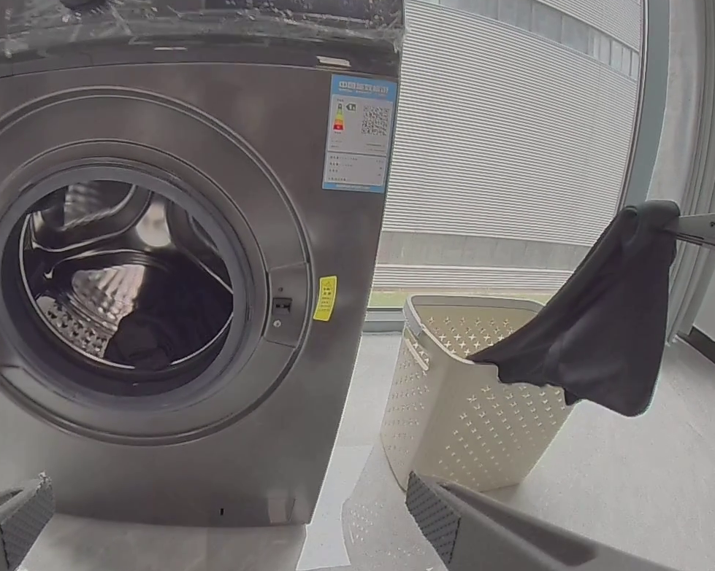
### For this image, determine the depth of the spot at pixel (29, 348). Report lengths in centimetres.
34.9 cm.

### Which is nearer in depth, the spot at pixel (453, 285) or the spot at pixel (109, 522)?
The spot at pixel (109, 522).

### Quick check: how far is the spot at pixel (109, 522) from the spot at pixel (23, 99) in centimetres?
69.0 cm.

